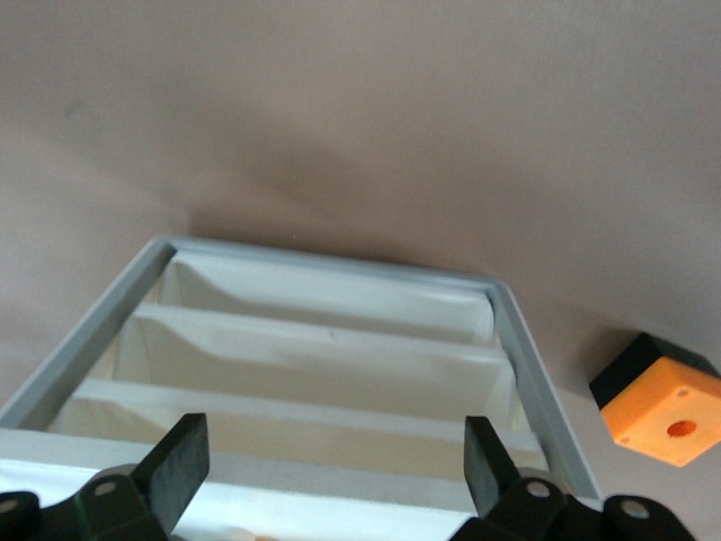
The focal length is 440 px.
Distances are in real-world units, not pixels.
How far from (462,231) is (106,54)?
10.92 inches

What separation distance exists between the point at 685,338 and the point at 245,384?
37.5 cm

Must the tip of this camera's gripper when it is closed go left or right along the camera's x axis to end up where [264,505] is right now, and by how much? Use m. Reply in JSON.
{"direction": "left", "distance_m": 0.030}

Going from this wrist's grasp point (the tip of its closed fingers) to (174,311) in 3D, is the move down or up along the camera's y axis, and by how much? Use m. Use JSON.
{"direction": "up", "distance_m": 0.038}

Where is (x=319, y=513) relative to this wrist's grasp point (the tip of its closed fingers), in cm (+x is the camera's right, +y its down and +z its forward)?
(-0.8, 3.5, 1.3)

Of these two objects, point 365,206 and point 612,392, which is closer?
point 365,206

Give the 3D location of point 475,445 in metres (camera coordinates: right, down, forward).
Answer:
(0.035, 0.053, 0.136)

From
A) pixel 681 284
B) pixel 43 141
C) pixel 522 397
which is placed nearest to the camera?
pixel 522 397

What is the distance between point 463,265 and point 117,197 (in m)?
0.283

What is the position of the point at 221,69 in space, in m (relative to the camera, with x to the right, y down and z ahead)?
(-0.095, -0.137, 0.287)

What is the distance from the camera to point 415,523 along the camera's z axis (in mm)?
178

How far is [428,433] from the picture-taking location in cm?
23.7

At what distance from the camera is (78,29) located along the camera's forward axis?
0.281 metres

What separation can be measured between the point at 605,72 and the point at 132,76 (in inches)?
12.23

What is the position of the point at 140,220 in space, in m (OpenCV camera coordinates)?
(-0.182, -0.045, 0.354)

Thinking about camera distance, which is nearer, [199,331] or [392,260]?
[199,331]

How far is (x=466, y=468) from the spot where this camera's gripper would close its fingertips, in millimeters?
48

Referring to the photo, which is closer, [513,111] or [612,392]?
[513,111]

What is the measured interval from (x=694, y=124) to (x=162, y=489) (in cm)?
35.8

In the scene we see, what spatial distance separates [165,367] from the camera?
0.976ft

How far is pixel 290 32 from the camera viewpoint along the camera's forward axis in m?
0.273

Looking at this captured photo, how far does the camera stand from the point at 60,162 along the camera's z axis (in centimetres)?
33.2

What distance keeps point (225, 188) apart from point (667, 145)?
0.316m

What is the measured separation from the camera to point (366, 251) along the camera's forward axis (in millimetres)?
357

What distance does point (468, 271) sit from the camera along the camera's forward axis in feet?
1.182

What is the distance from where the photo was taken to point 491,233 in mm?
340

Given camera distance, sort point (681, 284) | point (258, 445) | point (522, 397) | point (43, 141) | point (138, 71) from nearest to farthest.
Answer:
point (258, 445) → point (522, 397) → point (138, 71) → point (43, 141) → point (681, 284)
